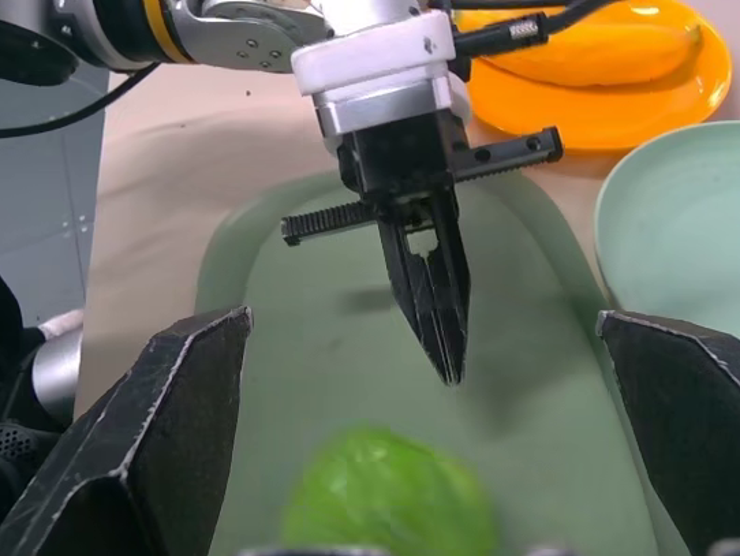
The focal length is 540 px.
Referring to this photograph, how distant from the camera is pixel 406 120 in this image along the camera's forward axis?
17.9 cm

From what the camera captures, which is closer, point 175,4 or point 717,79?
point 175,4

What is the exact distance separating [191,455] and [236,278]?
0.223m

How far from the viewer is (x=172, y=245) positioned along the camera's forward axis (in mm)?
313

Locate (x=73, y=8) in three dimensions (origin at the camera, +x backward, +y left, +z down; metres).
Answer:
(-0.247, 0.136, -0.124)

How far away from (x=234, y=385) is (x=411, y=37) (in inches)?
5.09

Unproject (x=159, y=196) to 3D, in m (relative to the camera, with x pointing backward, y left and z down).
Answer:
(-0.337, 0.130, -0.051)

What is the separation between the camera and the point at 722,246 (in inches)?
11.09

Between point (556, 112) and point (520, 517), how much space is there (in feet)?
0.816

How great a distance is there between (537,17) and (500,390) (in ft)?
0.507

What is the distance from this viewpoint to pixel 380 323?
0.268 metres

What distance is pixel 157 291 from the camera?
295 mm

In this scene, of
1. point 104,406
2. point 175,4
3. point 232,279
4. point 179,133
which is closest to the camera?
point 104,406

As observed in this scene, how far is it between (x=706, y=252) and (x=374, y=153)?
8.02 inches

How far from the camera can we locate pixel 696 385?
73 millimetres

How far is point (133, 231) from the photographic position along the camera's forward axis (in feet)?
1.053

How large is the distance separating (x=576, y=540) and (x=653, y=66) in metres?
0.294

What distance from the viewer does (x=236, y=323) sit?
94 millimetres

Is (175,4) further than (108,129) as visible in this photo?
No

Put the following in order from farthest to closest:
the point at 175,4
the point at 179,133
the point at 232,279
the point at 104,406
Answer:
the point at 179,133
the point at 232,279
the point at 175,4
the point at 104,406

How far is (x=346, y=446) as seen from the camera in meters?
0.207

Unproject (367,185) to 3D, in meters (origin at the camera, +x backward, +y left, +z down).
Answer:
(-0.188, 0.000, -0.032)

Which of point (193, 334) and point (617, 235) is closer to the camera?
point (193, 334)
